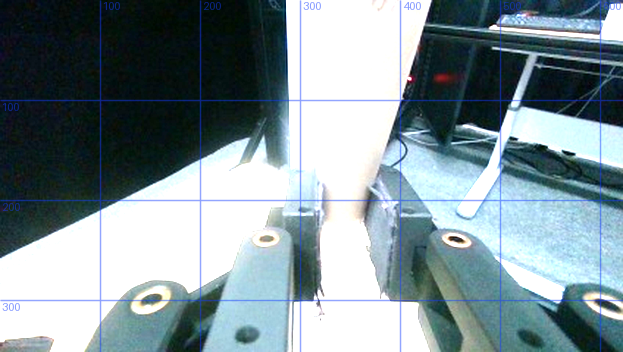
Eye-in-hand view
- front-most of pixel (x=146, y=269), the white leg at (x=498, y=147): Pixel (x=146, y=269).
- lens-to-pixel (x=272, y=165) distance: 174.5 cm.
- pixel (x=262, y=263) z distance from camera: 6.5 cm.
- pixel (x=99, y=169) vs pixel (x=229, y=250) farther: Pixel (x=99, y=169).
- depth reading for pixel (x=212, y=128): 158.6 cm.
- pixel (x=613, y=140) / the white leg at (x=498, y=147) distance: 37.9 cm.
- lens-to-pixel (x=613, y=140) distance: 119.7 cm.
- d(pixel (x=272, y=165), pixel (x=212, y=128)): 36.9 cm.
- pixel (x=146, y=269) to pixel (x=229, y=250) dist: 12.2 cm.
